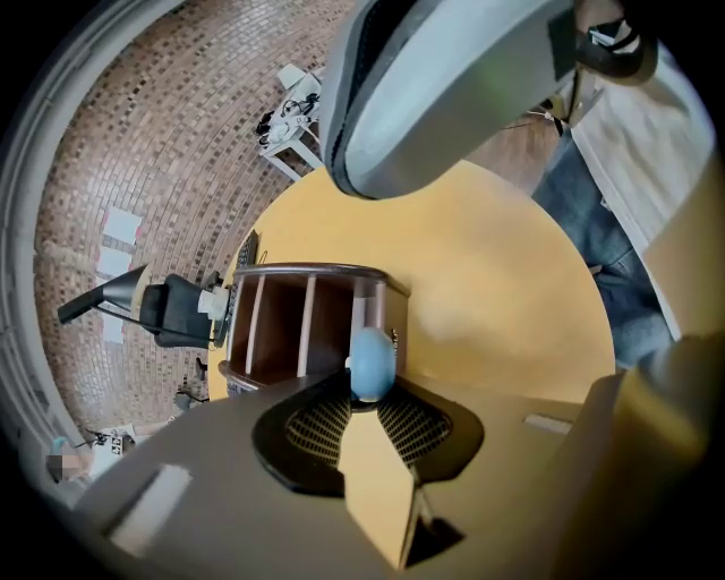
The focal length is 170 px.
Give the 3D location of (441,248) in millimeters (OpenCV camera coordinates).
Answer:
(89, -42, 177)

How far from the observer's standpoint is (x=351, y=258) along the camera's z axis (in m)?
0.244

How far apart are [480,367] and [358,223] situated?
0.791 ft

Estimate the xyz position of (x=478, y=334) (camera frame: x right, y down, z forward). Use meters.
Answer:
(0.109, 0.045, 0.137)

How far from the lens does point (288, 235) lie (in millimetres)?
368

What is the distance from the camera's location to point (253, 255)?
1.430 ft

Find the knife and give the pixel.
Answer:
[370, 364]

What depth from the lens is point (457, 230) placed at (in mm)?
171

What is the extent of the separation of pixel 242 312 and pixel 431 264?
0.211 m

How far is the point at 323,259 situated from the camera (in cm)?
27.6

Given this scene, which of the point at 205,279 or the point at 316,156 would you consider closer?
the point at 316,156

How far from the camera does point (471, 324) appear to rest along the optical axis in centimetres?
14.3

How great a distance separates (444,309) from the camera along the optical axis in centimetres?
16.0

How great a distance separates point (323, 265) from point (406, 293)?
0.303 feet

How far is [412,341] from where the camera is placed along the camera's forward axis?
16.9 centimetres

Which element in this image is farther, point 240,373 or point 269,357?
point 269,357

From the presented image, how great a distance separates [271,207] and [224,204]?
1145 mm

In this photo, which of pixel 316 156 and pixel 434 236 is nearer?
pixel 434 236
